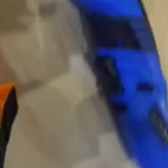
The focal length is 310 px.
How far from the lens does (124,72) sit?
0.218 metres

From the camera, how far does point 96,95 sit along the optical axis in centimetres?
25.5

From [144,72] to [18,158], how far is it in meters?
0.114

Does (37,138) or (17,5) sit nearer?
(17,5)

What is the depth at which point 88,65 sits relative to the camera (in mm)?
241

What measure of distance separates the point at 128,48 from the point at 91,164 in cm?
12.0

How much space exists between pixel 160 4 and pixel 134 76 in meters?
0.081

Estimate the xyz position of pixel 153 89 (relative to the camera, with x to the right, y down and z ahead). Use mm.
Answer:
(52, 4, 229)

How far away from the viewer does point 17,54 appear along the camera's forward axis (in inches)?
8.15

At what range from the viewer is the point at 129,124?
0.240 metres

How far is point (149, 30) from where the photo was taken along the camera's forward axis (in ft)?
0.715

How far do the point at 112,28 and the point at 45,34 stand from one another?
47 mm

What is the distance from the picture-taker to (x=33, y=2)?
202 millimetres

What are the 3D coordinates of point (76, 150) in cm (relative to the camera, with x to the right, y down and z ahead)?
(-0.6, 5.7, 26.2)

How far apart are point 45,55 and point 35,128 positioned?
0.189 ft

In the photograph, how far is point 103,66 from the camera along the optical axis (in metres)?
0.220

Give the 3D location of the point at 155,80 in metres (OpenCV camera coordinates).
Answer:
(0.053, -0.003, 0.227)

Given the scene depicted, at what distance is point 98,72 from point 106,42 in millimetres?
32

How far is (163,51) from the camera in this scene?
11.10 inches
